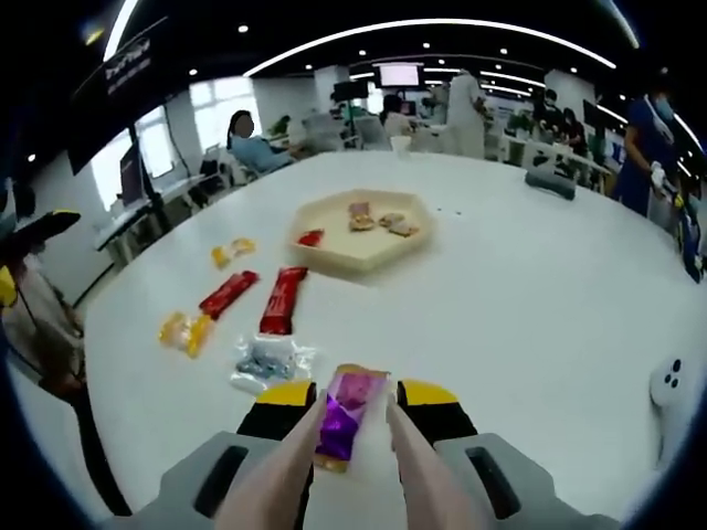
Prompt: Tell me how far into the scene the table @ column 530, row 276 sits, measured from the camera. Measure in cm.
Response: 23.2 cm.

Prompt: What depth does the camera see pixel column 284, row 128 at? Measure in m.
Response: 3.574 m.

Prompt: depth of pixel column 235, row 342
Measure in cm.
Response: 20.7 cm.

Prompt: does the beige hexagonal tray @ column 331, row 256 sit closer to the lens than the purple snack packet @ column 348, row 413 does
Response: No.

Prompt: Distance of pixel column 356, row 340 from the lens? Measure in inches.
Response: 7.9 in.

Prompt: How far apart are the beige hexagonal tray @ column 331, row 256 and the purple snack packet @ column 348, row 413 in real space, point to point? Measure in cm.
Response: 17.3 cm.

